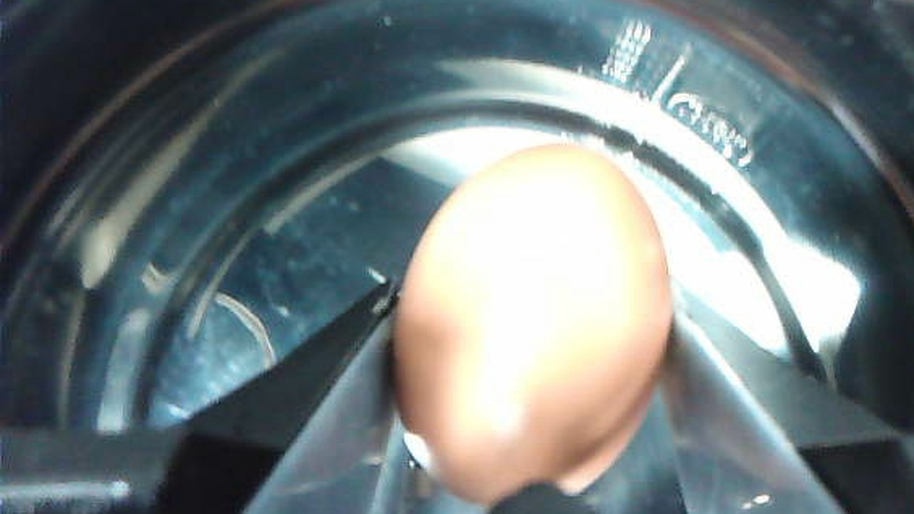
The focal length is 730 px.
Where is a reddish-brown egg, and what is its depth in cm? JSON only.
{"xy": [534, 306], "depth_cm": 10.1}
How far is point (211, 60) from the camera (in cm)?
14.5
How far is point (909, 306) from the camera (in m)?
0.144
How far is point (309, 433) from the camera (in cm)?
8.8
